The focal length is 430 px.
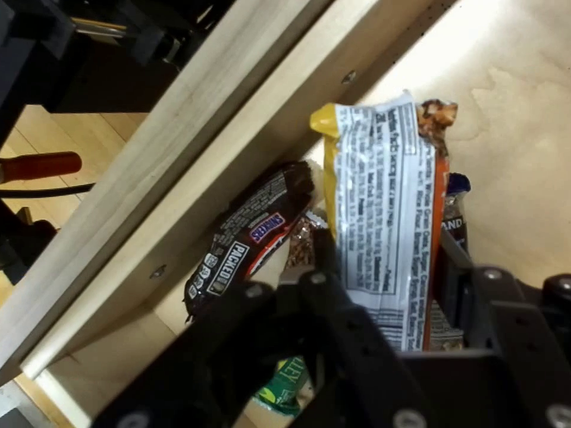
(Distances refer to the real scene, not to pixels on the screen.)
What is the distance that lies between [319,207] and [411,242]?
0.418ft

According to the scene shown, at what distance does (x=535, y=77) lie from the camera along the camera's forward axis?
218mm

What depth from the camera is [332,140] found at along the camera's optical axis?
0.490 feet

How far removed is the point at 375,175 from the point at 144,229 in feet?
0.38

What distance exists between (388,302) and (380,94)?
0.14 m

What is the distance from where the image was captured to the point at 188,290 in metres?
0.28

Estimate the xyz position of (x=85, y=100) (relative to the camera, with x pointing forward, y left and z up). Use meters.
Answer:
(0.405, 0.184, 0.105)

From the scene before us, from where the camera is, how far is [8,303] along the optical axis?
220 millimetres

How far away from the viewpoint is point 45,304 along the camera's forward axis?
0.21 metres

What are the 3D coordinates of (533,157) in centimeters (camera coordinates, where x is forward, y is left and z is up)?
(22.7, -13.2, 3.0)

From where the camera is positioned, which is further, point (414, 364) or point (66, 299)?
point (66, 299)

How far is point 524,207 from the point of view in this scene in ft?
0.77

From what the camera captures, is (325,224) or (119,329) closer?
(325,224)

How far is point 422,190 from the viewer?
13.9 cm

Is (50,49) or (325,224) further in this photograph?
(325,224)

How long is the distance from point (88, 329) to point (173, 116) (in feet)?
0.48

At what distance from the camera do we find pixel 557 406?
0.227 feet

